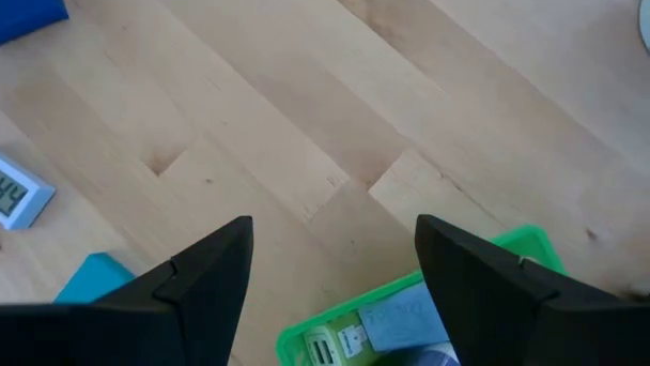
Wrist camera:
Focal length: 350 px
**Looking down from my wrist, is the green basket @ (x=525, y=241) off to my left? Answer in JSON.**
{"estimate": false}

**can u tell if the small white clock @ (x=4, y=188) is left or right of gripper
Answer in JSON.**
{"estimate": "left"}

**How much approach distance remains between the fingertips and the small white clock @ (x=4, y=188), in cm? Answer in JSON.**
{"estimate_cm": 12.0}

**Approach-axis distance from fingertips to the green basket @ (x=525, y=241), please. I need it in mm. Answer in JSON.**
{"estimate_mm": 64}

